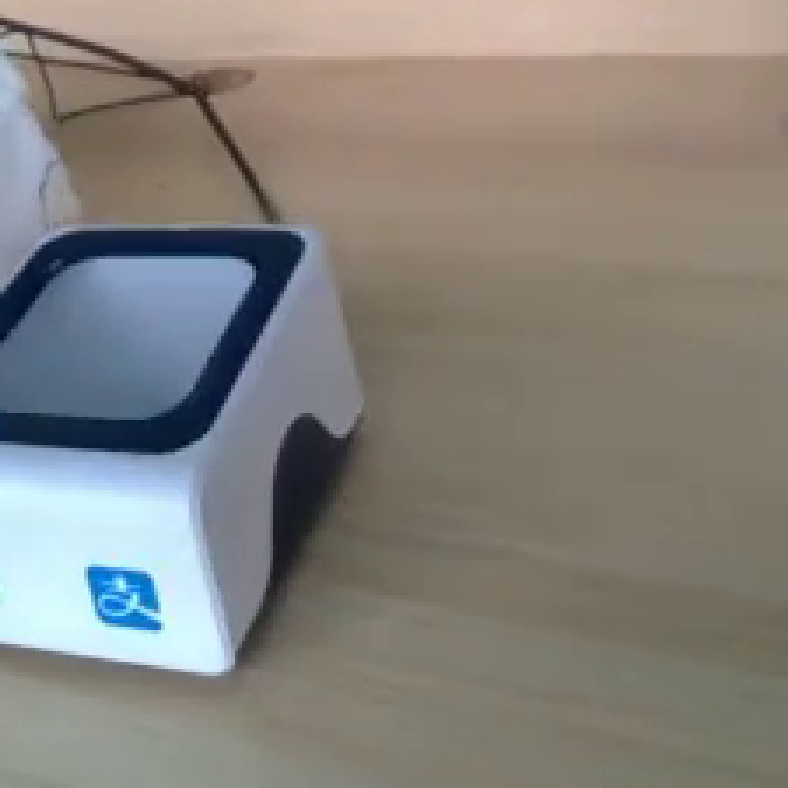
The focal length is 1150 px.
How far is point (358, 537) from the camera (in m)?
0.321
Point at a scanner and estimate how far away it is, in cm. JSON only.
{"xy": [141, 446], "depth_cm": 26.5}
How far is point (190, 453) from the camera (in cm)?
26.0
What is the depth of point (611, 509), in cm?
31.4
